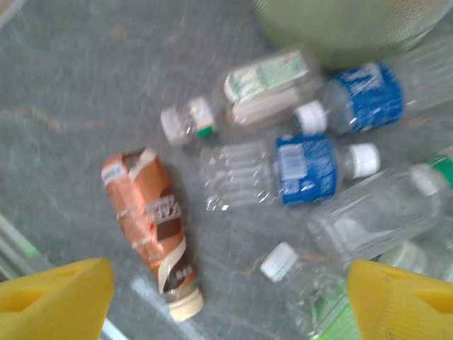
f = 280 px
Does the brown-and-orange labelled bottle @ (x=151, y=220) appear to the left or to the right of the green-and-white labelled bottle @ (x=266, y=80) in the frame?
left

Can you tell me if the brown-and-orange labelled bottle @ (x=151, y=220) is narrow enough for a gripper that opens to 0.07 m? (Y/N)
Y.

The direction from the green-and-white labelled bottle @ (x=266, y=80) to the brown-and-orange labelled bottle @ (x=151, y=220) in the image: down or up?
down

